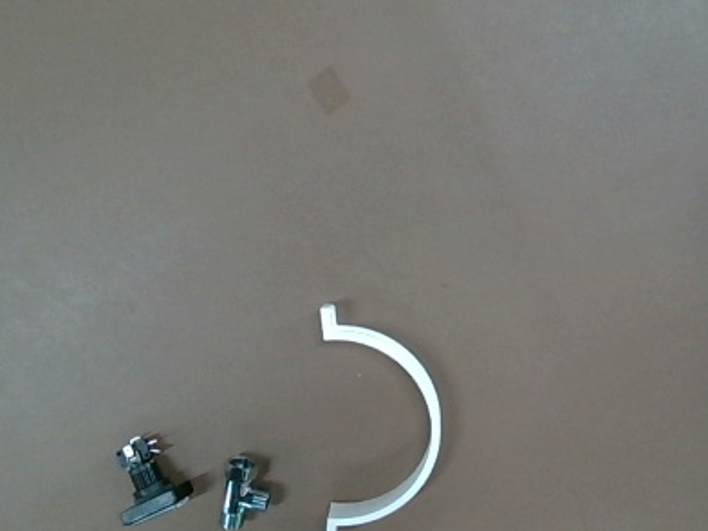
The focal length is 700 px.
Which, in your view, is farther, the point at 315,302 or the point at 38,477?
the point at 38,477

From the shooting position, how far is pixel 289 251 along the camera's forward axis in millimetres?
559

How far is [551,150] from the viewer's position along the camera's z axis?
20.74 inches

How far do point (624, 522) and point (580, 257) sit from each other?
0.22 m

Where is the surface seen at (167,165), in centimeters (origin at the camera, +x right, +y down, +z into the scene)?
(-14.5, -7.8, 56.4)

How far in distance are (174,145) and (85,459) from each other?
0.27m

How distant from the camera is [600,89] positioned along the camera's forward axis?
1.699 ft

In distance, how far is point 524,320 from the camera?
0.54m

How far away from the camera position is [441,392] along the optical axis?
1.824 feet

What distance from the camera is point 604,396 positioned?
1.773 feet

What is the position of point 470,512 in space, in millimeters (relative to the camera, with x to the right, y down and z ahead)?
(96, 203, 563)

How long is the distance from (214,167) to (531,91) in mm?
251

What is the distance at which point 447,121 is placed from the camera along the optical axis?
0.53 metres

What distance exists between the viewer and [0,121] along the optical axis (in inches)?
22.67

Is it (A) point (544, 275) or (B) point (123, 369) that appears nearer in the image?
(A) point (544, 275)

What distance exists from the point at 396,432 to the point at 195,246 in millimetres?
219

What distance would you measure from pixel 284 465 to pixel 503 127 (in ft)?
1.06

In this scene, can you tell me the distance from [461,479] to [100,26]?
45.5 cm

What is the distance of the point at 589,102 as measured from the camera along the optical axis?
520 mm

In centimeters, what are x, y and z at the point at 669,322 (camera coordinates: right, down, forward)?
(24.8, 4.5, 52.9)

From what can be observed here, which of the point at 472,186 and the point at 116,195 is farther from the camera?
the point at 116,195
